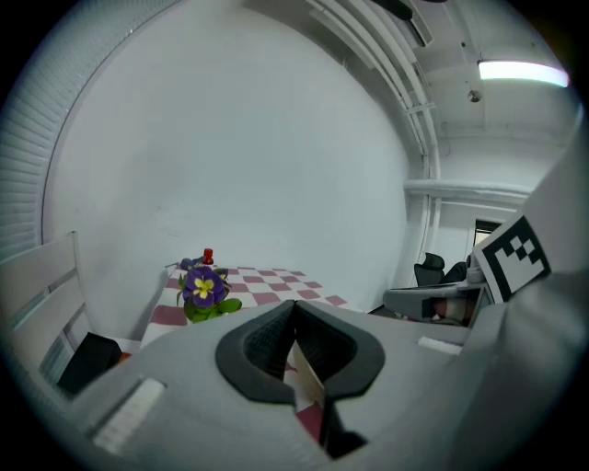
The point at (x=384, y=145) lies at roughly 125.8 centimetres from the camera.
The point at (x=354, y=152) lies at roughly 97.6 centimetres from the camera.
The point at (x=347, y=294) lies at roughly 122.4 centimetres from the camera.
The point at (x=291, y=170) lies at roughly 70.6 centimetres from the camera.
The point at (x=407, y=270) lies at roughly 198.0 centimetres from the camera.
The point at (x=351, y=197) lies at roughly 101.8 centimetres from the camera.
